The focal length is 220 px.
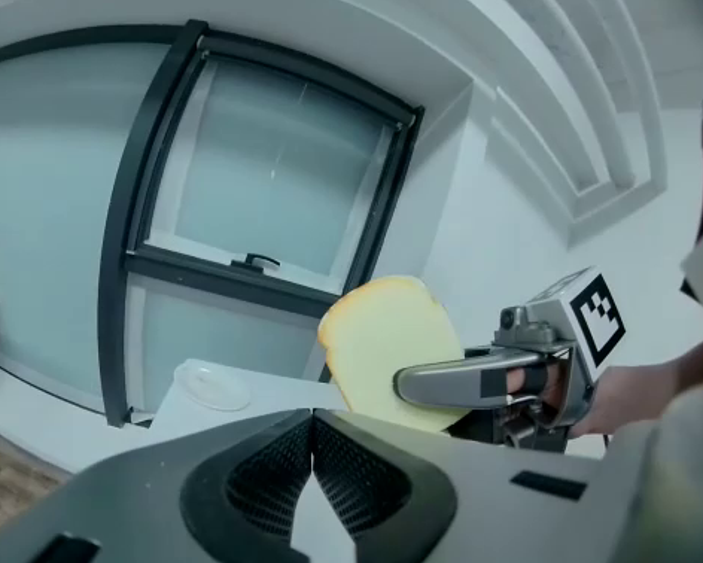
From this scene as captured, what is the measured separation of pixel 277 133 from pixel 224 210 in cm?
33.8

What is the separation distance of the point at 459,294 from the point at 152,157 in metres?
1.103

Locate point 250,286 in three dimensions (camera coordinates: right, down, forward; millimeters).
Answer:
(-344, 16, 721)

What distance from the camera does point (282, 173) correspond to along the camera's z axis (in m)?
0.735

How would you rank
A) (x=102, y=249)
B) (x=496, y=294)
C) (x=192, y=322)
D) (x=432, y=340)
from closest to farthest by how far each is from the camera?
(x=432, y=340) → (x=102, y=249) → (x=192, y=322) → (x=496, y=294)

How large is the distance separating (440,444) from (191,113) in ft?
3.253

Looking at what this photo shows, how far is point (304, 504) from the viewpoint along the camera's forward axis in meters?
0.235

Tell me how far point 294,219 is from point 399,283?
2.293 ft

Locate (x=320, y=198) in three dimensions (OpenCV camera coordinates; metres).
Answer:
(-0.106, -0.308, 0.807)

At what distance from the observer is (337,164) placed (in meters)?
0.799

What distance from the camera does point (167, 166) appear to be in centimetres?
56.9

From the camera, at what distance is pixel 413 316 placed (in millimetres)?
169

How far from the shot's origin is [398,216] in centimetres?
79.5

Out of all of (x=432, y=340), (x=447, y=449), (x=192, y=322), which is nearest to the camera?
(x=447, y=449)

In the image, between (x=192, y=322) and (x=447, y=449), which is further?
(x=192, y=322)

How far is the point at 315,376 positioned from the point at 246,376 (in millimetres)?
549

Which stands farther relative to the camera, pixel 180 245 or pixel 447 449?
pixel 180 245

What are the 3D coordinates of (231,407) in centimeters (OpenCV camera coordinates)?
(-22.3, 24.4, 35.2)

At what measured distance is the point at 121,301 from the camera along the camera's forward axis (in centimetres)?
54.4

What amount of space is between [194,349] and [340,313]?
2.902 ft

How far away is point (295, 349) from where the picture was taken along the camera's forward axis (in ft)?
2.983

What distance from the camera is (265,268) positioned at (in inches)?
30.89
